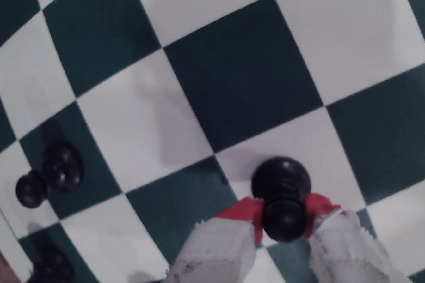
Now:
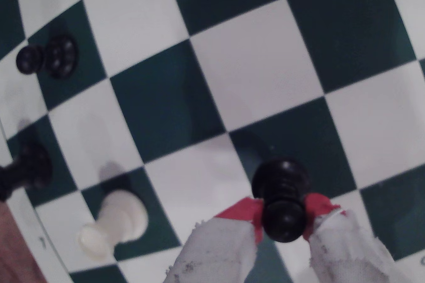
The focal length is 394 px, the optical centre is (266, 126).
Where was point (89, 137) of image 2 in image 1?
[113, 248]
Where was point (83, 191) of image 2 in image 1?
out of view
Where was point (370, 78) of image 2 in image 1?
[415, 185]
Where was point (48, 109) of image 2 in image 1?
[60, 217]
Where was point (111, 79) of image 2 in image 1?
[128, 194]
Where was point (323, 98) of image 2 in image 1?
[366, 209]
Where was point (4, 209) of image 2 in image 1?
out of view
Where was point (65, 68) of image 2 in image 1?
[72, 183]
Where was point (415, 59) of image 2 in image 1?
out of view
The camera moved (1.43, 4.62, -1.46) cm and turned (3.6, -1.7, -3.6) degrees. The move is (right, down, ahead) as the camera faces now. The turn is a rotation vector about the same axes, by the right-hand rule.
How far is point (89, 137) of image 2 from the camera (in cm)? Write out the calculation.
Same point in image 1: (113, 248)
Lens distortion: too large to triangulate
Depth by eye ~ 14.3 cm
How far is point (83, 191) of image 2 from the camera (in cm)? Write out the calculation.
Same point in image 1: out of view, so can't triangulate
Depth by eye ~ 14.8 cm
